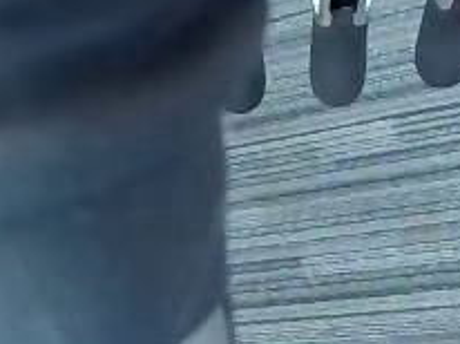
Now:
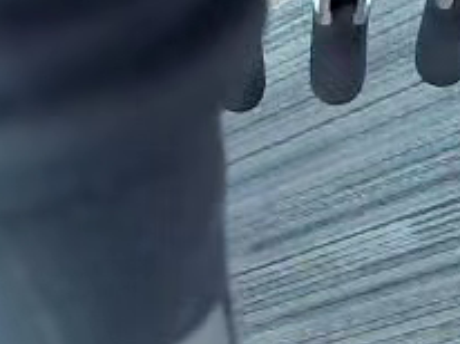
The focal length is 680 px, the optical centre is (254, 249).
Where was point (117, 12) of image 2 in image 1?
on the gripper
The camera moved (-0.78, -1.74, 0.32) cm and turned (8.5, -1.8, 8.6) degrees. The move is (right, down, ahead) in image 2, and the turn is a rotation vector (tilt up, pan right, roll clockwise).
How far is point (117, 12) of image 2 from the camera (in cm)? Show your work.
Match in image 1: it moves with the camera, so can't triangulate
Depth ≈ 5.5 cm
